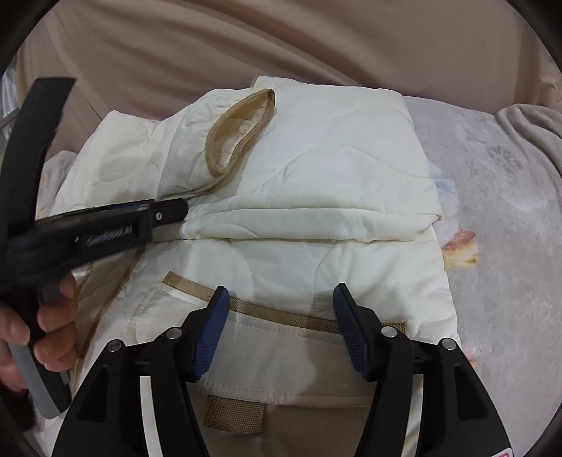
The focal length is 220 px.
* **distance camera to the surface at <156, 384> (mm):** 47
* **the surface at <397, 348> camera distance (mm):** 63
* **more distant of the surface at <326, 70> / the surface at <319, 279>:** surface at <326, 70>
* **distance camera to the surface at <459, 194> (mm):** 148
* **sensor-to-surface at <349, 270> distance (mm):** 122
